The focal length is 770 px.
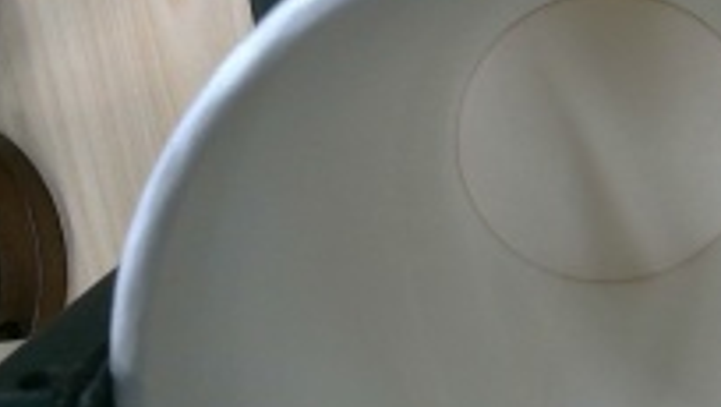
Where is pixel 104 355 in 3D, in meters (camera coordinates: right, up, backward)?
(-0.022, -0.013, -0.072)

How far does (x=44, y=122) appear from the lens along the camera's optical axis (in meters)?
0.295

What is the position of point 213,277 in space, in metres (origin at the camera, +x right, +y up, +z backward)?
(-0.013, -0.007, -0.076)

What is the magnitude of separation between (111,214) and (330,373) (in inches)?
8.18

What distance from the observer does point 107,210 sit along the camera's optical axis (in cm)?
28.3

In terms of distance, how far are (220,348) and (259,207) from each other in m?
0.014

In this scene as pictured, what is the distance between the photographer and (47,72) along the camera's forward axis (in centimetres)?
29.4

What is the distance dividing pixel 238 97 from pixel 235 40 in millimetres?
204

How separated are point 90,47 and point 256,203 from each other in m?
0.229

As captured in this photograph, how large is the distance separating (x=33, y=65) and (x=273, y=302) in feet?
0.798

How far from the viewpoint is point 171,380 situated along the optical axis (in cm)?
7.3

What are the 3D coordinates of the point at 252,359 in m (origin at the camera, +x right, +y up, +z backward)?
(-0.011, -0.016, -0.082)

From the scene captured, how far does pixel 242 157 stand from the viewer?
69 millimetres

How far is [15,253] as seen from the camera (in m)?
0.287

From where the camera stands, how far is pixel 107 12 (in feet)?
0.920

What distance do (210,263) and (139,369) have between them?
11 mm

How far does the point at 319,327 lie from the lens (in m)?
0.092

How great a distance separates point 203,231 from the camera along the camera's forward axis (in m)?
0.071
